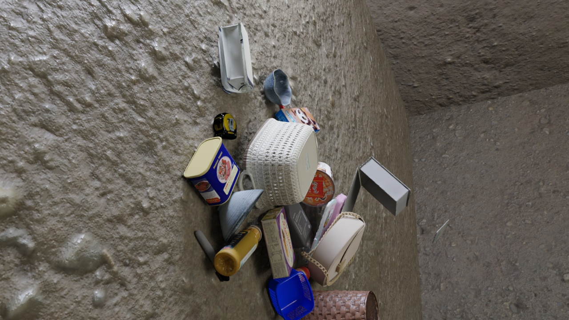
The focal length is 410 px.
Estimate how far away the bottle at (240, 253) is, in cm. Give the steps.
Endpoints: (260, 229), (217, 272)
True size ≈ 13.1 cm
Size in the image = √((260 − 217)² + (272 − 229)²) = 61 px
Depth = focal length × true size ÷ size in the image = 410 × 13.1 ÷ 61 = 88.0 cm
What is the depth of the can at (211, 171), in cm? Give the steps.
Endpoints: (193, 153), (230, 196)
True size ≈ 11.7 cm
Size in the image = √((230 − 193)² + (196 − 153)²) = 57 px
Depth = focal length × true size ÷ size in the image = 410 × 11.7 ÷ 57 = 84.2 cm
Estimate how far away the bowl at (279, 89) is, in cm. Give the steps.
Endpoints: (278, 69), (278, 105)
True size ≈ 10.5 cm
Size in the image = 105 − 69 = 36 px
Depth = focal length × true size ÷ size in the image = 410 × 10.5 ÷ 36 = 119.6 cm
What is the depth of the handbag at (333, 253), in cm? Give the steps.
Endpoints: (365, 222), (311, 278)
True size ≈ 22.8 cm
Size in the image = √((365 − 311)² + (278 − 222)²) = 78 px
Depth = focal length × true size ÷ size in the image = 410 × 22.8 ÷ 78 = 119.8 cm
